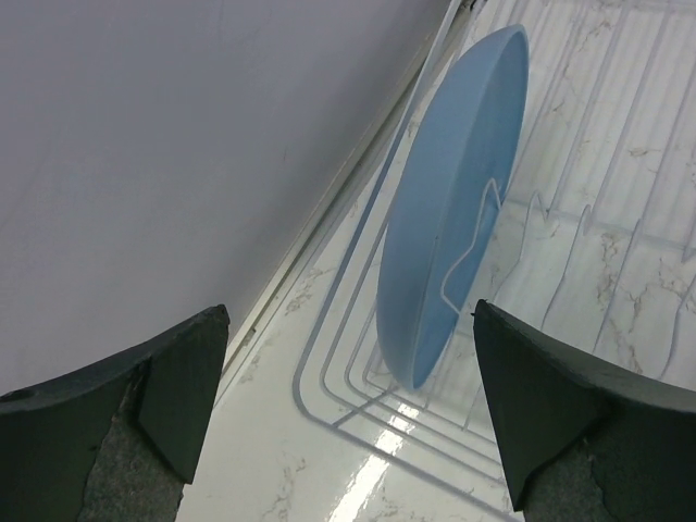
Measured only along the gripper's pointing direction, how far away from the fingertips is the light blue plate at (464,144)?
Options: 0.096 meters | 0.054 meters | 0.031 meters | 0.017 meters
0.054 meters
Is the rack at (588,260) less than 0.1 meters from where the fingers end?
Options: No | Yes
No
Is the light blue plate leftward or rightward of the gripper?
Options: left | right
right
